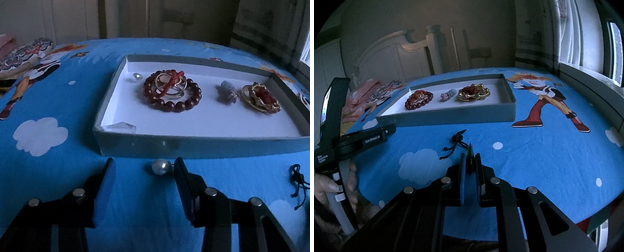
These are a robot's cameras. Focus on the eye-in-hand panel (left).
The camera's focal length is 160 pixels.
whether pixel (46, 168) is farther from the viewer than the gold brooch @ (261, 98)
nope
What distance separates the blue sheet @ (43, 185) from pixel (46, 168) (inches)?
~0.7 inches
distance from the small grey charm @ (228, 90) to the gold brooch @ (261, 98) (inches)?
~2.2 inches
